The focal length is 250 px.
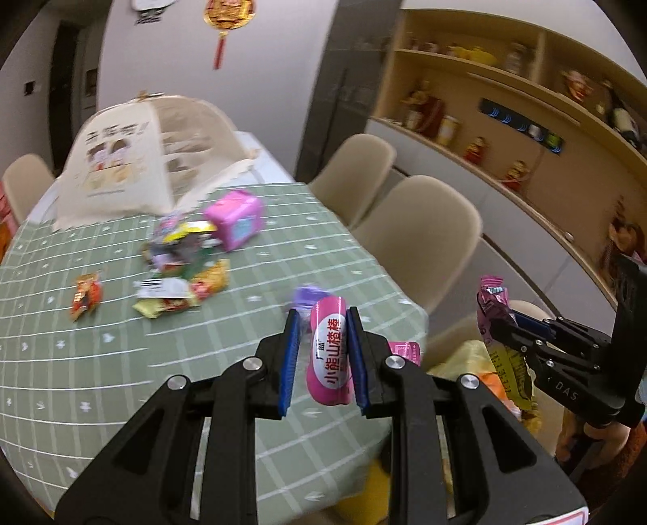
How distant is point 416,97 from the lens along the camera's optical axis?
46.61 inches

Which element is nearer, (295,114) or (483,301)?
(483,301)

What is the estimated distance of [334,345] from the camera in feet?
0.34

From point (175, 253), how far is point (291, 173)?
2.12 meters

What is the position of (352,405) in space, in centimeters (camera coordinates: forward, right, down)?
(27.3, 4.0, 18.7)

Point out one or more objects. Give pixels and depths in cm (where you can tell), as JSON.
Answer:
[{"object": "pink snack wrapper", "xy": [329, 355], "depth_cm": 10.2}, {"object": "pink toy box", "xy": [236, 218], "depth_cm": 39.8}, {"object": "purple toy", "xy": [305, 295], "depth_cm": 35.6}, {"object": "cream mesh food cover", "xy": [133, 157]}, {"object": "green checked table", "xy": [121, 363], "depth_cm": 22.2}, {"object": "red snack packet", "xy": [85, 295]}]

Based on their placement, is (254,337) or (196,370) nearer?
(196,370)

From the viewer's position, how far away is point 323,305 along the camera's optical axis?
11.4cm

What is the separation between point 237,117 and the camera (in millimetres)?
1707

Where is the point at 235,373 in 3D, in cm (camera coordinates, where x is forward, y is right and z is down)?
(6.8, -2.7, 3.6)

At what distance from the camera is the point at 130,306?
287 mm

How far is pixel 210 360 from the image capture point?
0.28 m

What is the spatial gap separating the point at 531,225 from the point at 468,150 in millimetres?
557

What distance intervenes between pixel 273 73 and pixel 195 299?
1992 millimetres

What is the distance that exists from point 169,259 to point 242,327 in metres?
0.15

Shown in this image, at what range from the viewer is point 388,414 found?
0.06m

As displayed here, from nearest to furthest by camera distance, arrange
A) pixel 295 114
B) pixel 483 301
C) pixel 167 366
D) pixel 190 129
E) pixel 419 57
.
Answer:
pixel 483 301 < pixel 167 366 < pixel 190 129 < pixel 419 57 < pixel 295 114

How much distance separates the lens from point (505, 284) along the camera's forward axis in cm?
75.9
